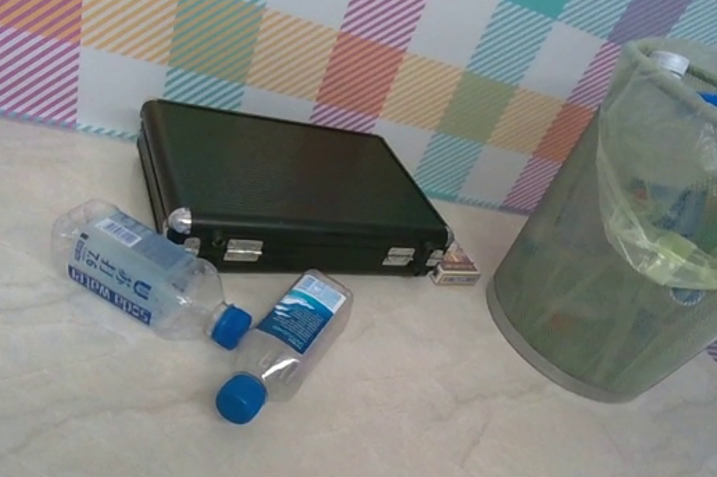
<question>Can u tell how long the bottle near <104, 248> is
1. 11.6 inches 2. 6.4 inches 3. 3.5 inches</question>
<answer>2</answer>
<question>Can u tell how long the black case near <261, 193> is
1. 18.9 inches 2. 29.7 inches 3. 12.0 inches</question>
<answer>3</answer>
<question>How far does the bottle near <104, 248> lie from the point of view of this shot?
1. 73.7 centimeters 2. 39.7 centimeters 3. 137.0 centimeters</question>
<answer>2</answer>
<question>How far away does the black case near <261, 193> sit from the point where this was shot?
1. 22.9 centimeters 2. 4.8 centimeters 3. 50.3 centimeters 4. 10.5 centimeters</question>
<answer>3</answer>
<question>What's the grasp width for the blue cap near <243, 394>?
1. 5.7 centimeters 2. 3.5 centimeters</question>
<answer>2</answer>
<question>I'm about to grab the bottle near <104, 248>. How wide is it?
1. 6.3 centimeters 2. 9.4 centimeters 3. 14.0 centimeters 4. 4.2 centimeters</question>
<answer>1</answer>
